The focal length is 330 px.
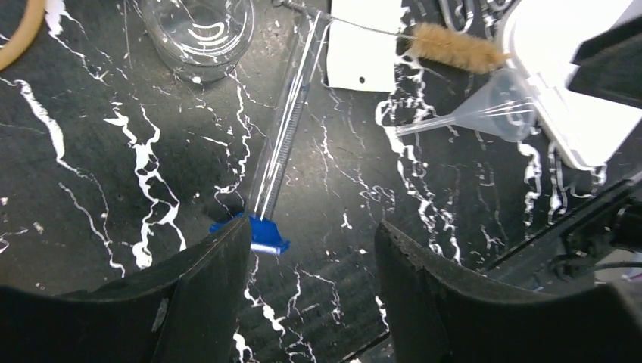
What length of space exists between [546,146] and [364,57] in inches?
9.55

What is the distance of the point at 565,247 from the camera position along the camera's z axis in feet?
1.311

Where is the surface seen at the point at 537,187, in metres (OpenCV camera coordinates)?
(0.248, 0.004, 0.361)

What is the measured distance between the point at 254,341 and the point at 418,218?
0.606 feet

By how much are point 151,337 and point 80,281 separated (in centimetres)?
21.1

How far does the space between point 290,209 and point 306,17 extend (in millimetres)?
146

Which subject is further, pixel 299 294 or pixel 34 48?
pixel 299 294

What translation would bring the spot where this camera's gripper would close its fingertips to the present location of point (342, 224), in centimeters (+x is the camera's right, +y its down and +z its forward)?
(2.6, 1.7, 13.5)

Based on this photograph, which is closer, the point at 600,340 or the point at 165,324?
the point at 600,340

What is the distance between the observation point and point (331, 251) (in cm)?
28.6

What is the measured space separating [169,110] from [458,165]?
0.846 feet

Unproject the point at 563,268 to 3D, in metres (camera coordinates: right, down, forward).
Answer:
(0.312, 0.105, 0.406)

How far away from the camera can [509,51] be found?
297mm

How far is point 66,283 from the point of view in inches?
8.63

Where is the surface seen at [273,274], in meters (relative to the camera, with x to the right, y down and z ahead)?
(-0.034, 0.074, 0.271)

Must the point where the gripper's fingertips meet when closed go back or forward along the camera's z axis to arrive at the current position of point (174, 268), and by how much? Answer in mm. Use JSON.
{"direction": "back", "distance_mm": 63}

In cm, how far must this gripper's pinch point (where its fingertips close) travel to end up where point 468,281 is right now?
8.2

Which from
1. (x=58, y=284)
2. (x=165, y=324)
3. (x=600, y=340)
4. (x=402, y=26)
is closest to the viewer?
(x=600, y=340)

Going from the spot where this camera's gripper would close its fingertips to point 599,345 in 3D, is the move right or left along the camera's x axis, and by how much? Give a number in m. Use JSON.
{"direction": "right", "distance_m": 0.033}

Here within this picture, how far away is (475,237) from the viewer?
345 millimetres

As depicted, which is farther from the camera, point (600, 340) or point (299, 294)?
point (299, 294)

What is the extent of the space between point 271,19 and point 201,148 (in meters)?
0.104

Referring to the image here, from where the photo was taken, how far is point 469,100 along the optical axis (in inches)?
11.32

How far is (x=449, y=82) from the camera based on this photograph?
0.961 feet

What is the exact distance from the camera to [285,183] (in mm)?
259

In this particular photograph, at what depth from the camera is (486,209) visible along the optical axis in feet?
1.120

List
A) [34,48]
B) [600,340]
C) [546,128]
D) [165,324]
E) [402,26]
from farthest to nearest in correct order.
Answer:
1. [546,128]
2. [402,26]
3. [34,48]
4. [165,324]
5. [600,340]
